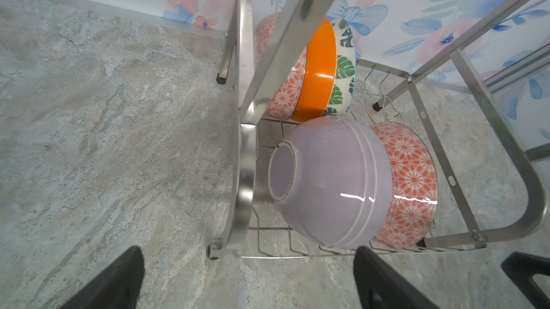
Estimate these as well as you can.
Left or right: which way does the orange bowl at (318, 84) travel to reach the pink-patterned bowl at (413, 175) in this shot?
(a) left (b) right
b
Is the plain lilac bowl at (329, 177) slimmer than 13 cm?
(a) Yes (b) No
a
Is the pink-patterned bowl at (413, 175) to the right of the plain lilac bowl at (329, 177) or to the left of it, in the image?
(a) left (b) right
b
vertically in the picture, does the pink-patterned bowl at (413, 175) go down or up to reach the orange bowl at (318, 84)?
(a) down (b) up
b
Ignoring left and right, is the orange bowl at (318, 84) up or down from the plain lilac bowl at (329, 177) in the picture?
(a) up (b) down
a
